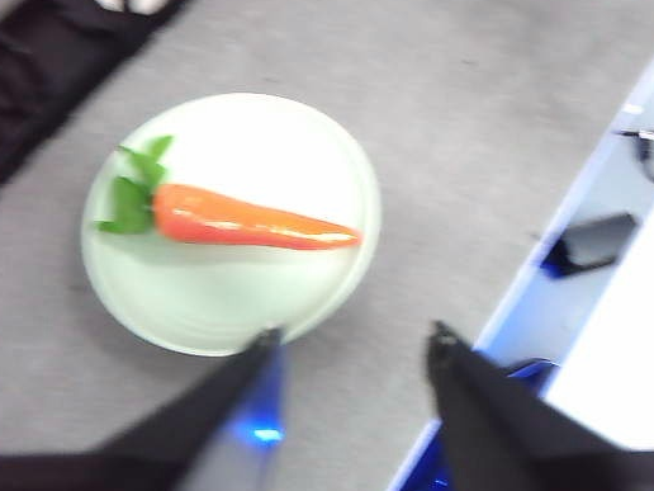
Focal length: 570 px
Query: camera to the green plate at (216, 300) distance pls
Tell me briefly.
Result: Depth: 41.4 centimeters.
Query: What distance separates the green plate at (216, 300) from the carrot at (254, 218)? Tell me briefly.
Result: Close to 6.4 centimeters.
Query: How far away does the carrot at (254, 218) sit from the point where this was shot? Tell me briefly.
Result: I'd say 40.9 centimeters.
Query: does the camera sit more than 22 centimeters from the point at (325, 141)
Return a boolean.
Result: true
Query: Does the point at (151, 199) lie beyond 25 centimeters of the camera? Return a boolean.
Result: true
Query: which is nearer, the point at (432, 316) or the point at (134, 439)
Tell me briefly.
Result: The point at (134, 439) is nearer the lens.
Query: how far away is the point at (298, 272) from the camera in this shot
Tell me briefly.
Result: Close to 41.7 centimeters.
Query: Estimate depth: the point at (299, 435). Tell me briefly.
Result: Looks like 37.6 centimeters.
